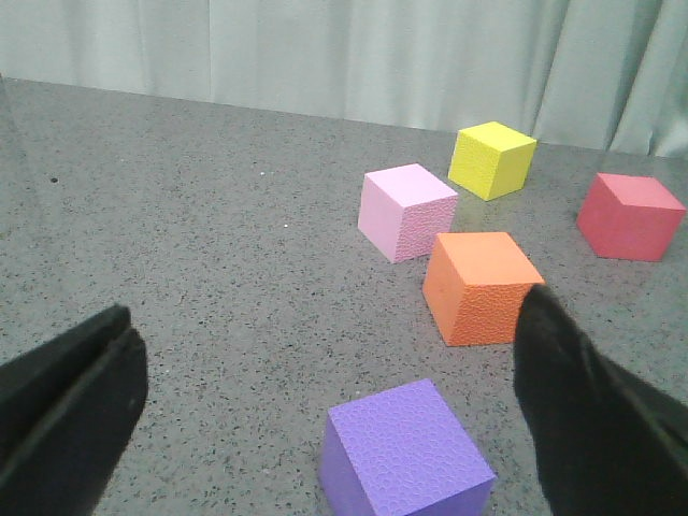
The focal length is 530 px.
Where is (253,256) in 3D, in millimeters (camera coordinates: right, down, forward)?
(-79, 19, 454)

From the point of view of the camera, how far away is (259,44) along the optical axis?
68.1cm

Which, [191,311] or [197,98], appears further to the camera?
[197,98]

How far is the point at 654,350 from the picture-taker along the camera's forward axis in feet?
1.33

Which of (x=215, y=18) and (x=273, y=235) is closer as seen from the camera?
(x=273, y=235)

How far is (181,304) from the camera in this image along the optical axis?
1.304 feet

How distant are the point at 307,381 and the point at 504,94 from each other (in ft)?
1.66

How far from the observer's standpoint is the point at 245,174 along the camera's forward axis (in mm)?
572

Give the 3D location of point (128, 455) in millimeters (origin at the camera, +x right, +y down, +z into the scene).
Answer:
(-120, 123, 296)

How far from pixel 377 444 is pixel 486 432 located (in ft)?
0.37

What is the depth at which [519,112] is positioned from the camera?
0.71m

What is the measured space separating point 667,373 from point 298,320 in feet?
0.90

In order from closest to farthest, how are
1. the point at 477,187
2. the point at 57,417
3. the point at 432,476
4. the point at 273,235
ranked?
the point at 57,417, the point at 432,476, the point at 273,235, the point at 477,187

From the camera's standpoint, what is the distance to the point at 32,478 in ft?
0.21

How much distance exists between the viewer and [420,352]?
381mm

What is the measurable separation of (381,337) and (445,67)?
428mm

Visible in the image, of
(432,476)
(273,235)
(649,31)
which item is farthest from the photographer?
(649,31)

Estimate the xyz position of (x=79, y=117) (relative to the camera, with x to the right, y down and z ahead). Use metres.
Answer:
(-0.324, -0.142, 0.647)

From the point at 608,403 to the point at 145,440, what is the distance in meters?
0.29

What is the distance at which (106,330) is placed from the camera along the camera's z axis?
0.276 feet

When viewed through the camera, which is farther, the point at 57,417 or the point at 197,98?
the point at 197,98

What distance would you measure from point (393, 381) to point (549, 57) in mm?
506

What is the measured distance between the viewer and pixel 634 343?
0.41 meters
